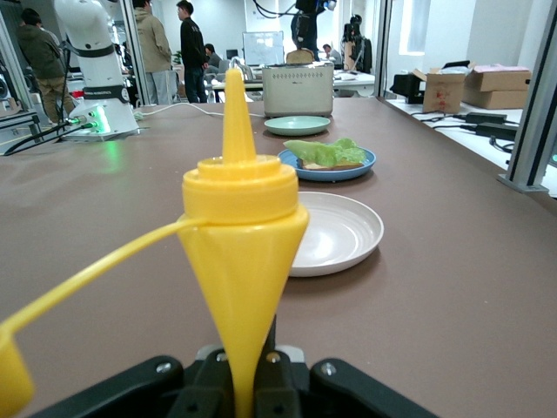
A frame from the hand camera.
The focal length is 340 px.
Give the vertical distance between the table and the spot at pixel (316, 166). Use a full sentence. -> The spot at pixel (316, 166) is 2.2 centimetres above the table.
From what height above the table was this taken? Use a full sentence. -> The camera is 22.2 centimetres above the table.
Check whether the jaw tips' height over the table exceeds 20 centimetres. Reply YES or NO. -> NO
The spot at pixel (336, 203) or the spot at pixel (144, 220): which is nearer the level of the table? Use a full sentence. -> The one that's lower is the spot at pixel (144, 220).
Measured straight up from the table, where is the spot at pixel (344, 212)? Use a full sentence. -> Relative to the table, the height of the spot at pixel (344, 212) is 1.5 centimetres.
